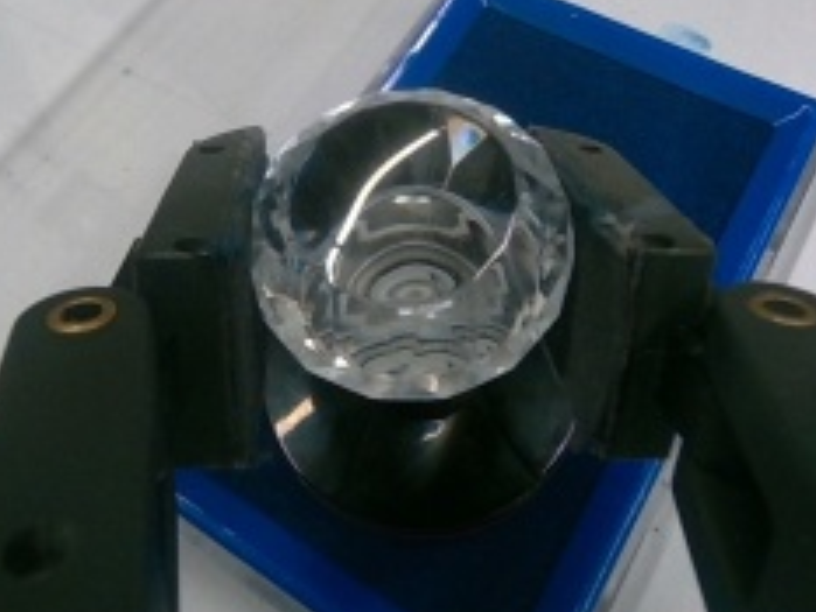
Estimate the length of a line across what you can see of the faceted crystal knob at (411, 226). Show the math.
Physical size ≈ 4.1 cm
Edges: (411, 92), (411, 400)
Apparent size = 400 - 92 = 308 px
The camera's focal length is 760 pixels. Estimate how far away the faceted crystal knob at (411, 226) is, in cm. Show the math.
Depth = focal length * physical size / apparent size = 760 * 4.1 / 308 = 10.1 cm
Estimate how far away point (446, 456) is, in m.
0.105
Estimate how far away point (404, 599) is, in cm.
12.0
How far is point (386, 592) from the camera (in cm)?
12.0
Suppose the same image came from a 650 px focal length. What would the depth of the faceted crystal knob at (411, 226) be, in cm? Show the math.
Depth = focal length * physical size / apparent size = 650 * 4.1 / 308 = 8.7 cm
